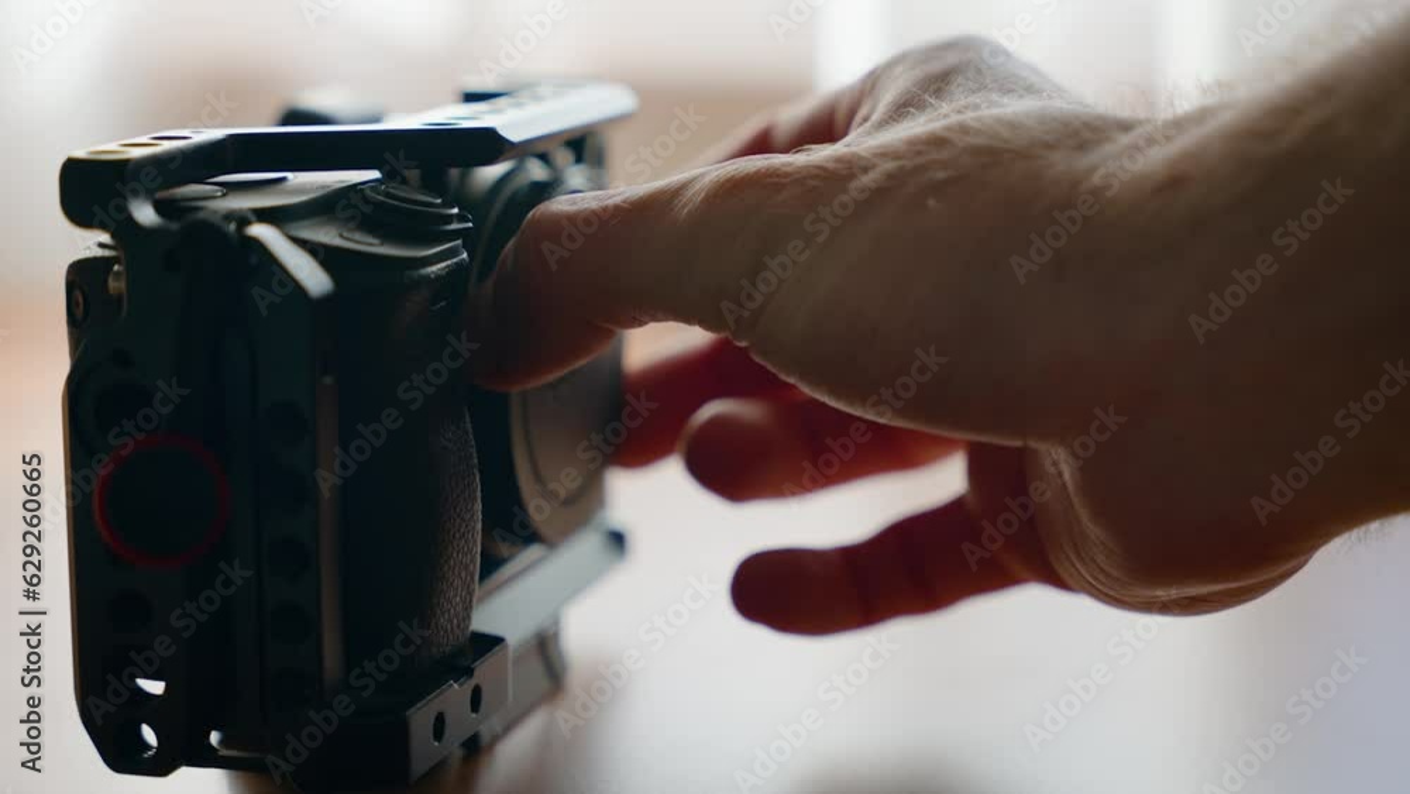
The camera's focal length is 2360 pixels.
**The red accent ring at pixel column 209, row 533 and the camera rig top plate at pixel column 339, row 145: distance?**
7.3 cm

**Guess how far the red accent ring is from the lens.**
37.5 cm

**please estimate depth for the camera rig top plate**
40.5 cm

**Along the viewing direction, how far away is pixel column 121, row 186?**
37.0 cm

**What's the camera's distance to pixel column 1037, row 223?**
38.0 cm

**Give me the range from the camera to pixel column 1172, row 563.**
39.2 cm

